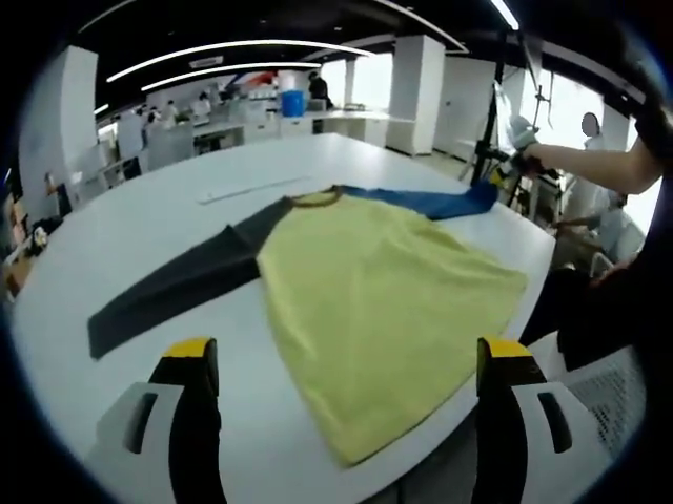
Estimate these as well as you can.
In this image, the depth of point 375,78 is roughly fourteen feet.
The estimated depth of point 430,102 from the camera is twelve feet.
Of the two, point 346,177 and point 198,218, the one nearest the camera is point 198,218.
